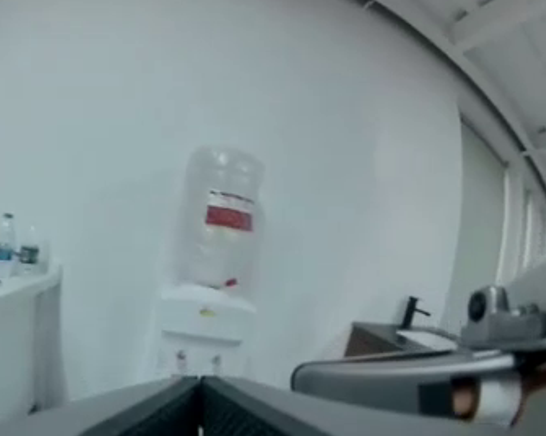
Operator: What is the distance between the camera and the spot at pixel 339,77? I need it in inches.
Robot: The camera is 46 inches from the spot at pixel 339,77.
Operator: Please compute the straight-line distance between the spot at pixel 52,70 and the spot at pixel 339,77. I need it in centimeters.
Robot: Roughly 126 centimeters in a straight line.
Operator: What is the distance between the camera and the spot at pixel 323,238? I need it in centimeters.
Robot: 110 centimeters, roughly.
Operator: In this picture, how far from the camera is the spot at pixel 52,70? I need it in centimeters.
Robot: It's roughly 67 centimeters from the lens.
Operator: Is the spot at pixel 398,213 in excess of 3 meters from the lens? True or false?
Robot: false
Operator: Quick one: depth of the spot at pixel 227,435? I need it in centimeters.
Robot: I'd estimate 7 centimeters.
